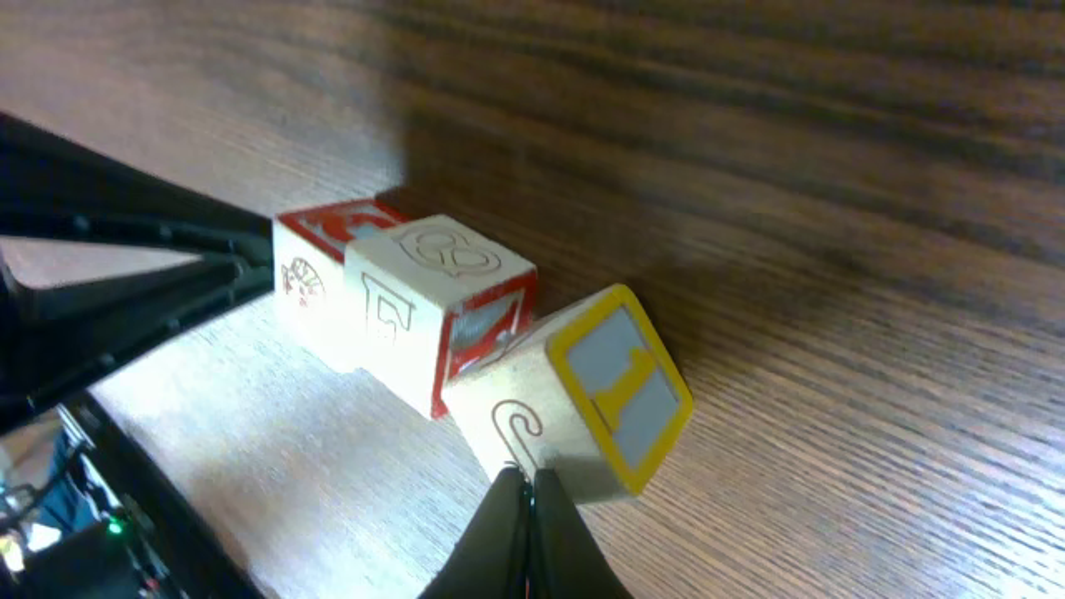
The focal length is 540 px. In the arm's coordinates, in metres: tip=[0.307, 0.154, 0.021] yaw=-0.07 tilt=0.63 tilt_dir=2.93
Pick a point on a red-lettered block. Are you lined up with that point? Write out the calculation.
Red-lettered block: at (317, 232)
Spot straight below the gripper: (617, 412)
Gap right in the picture ~ -0.070 m
Gap up in the picture ~ 0.036 m
Picture right, in the arm's axes = (cos(yaw), sin(yaw)) = (cos(-0.07), sin(-0.07)) = (0.998, -0.070)
Picture up, in the arm's axes = (-sin(yaw), cos(yaw)) = (0.070, 0.998)
Move = gap right * picture right + gap up * picture up = -0.070 * (0.998, -0.070) + 0.036 * (0.070, 0.998) = (-0.067, 0.041) m
New position = tip + move = (0.307, 0.154) + (-0.067, 0.041) = (0.240, 0.195) m
Length of the move = sqrt((-0.067)**2 + 0.041**2) = 0.079 m
Lined up (within 0.02 m)? 0.079 >= 0.02, so no
